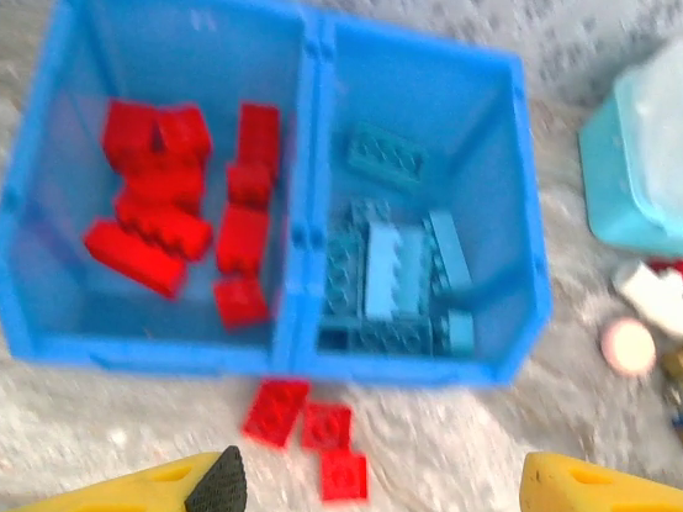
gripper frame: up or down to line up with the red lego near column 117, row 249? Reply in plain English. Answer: Move the gripper down.
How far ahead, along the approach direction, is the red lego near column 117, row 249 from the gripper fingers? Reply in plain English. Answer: 0.23 metres in the pointing direction.
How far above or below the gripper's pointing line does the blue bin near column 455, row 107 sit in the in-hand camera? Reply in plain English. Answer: Shift 0.04 metres up to line up.
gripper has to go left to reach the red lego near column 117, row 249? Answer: yes
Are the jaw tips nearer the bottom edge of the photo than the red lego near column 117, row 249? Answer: Yes.
